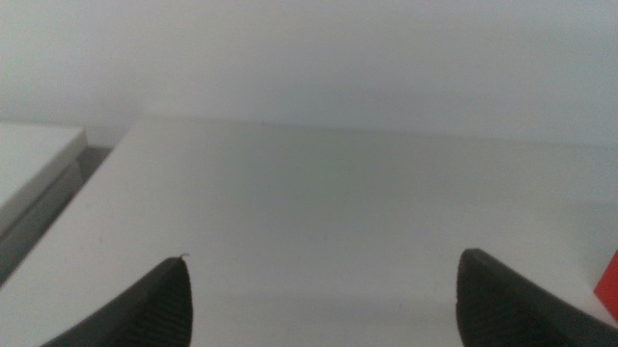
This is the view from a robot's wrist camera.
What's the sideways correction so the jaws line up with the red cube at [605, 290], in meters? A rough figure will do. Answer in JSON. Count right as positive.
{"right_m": 0.24}
